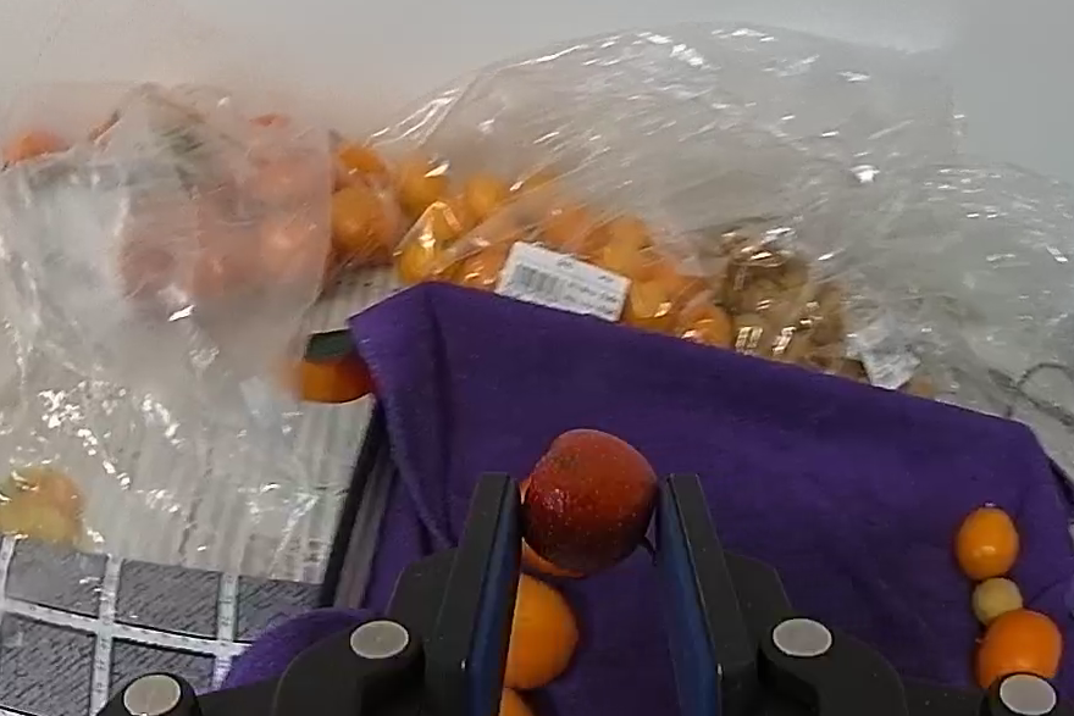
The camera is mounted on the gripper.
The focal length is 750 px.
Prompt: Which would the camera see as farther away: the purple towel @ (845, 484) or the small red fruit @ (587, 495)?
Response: the purple towel

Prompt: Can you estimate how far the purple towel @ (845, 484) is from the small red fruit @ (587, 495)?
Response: 0.258 meters

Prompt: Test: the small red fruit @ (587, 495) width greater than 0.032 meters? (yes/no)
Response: no

